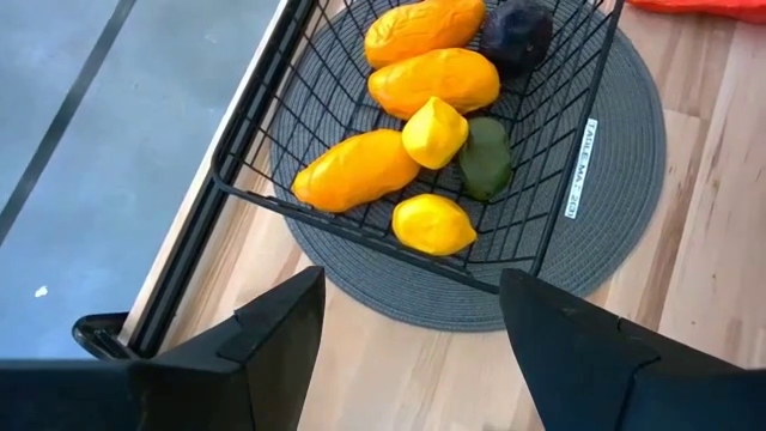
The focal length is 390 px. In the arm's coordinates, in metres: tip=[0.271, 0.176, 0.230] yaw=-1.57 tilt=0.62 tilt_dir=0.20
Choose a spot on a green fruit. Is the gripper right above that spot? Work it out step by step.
Green fruit: pixel (486, 158)
Spot straight below the gripper: (437, 308)
Gap right in the image ≈ 0.045 m
Gap up in the image ≈ 0.116 m
Image right, in the arm's axes = (cos(yaw), sin(yaw)) = (cos(-1.57), sin(-1.57)) = (0.001, -1.000)
Image up, in the arm's axes = (-sin(yaw), cos(yaw)) = (1.000, 0.001)
Move = gap right × image right + gap up × image up = 0.045 × (0.001, -1.000) + 0.116 × (1.000, 0.001) = (0.116, -0.045) m
Goal = tip + move = (0.271, 0.176) + (0.116, -0.045) = (0.387, 0.131) m
Length of the move = √(0.116² + (-0.045)²) = 0.124 m
Lined up (within 0.02 m)? 0.124 ≥ 0.02, so no
